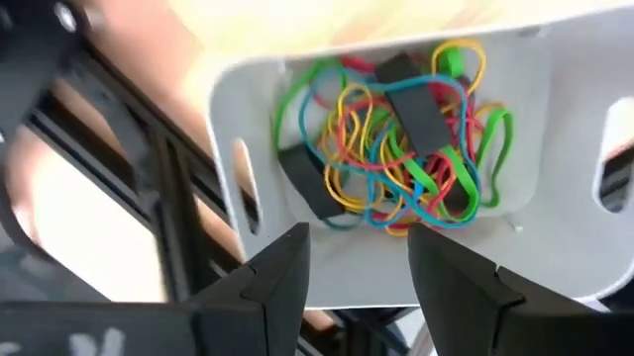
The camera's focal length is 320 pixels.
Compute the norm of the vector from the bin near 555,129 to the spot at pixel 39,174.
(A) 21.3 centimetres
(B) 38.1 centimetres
B
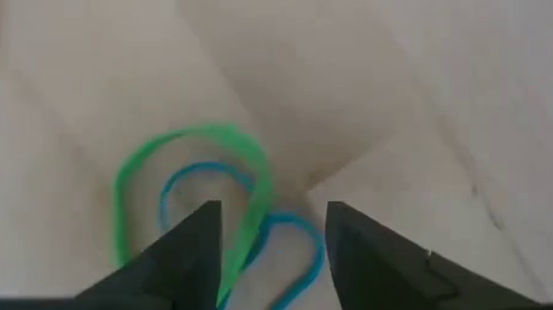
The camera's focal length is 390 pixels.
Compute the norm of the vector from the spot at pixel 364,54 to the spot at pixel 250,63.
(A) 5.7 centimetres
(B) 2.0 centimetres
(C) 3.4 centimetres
C
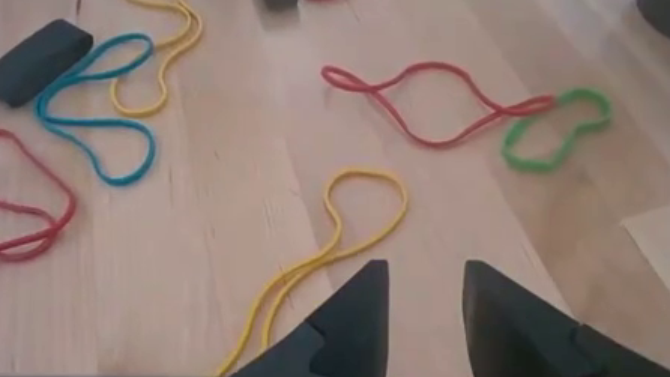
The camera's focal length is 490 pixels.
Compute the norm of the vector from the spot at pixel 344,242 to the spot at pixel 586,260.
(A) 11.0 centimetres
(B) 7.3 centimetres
A
